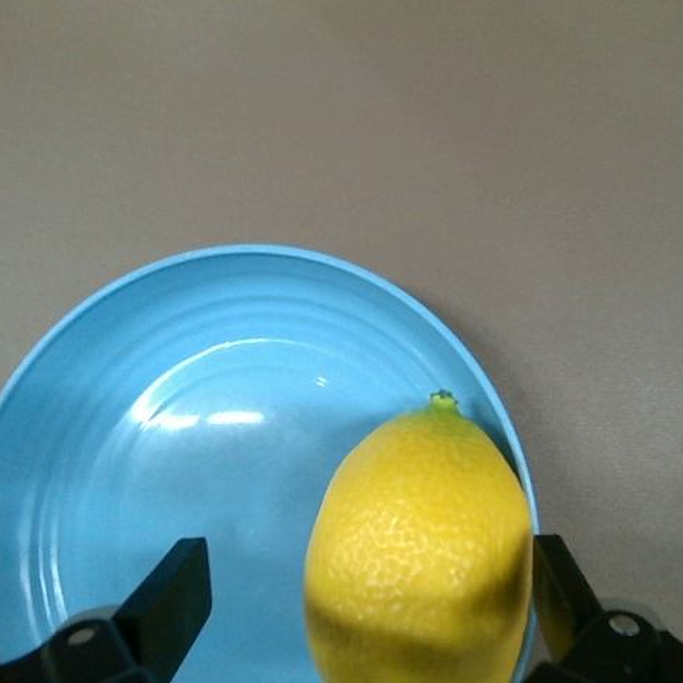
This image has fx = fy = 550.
**Could you work out how far sideways the hand must move to line up with the blue plate at (195, 404)?**
0.066 meters left.

**Could you work out how far sideways the hand must move to line up with the lemon at (420, 561)?**
0.013 meters right.

**distance camera the lemon at (420, 561)**
It's about 0.132 meters away.

**Quick check: fingertips to the blue plate at (195, 404), along the approach axis, how far?**
Approximately 0.039 meters.

